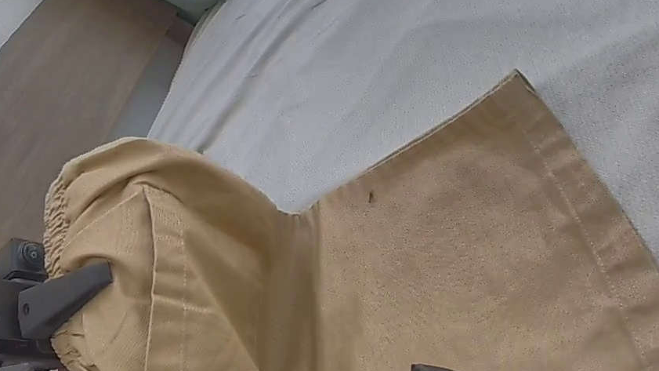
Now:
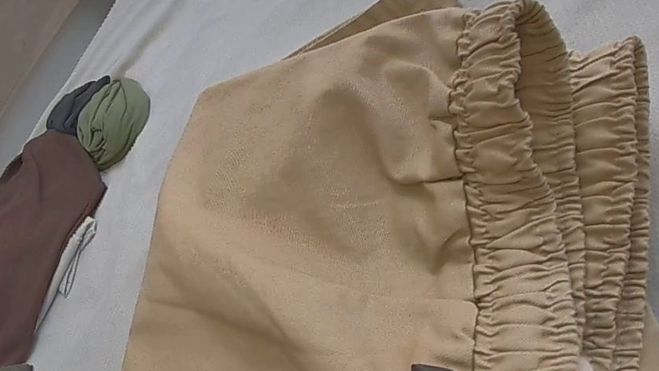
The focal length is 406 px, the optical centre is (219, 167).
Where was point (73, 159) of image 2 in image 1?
hidden
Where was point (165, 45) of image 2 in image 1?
[244, 128]
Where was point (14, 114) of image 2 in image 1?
hidden
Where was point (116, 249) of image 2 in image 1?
hidden
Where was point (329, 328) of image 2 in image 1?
out of view
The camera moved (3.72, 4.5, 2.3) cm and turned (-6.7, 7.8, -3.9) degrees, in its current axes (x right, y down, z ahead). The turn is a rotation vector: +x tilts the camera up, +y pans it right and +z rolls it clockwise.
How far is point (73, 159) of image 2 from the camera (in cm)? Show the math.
In image 1: hidden, so can't triangulate
Estimated depth ≈ 50.4 cm
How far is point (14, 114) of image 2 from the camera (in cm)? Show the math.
In image 1: hidden, so can't triangulate
Estimated depth ≈ 96.3 cm
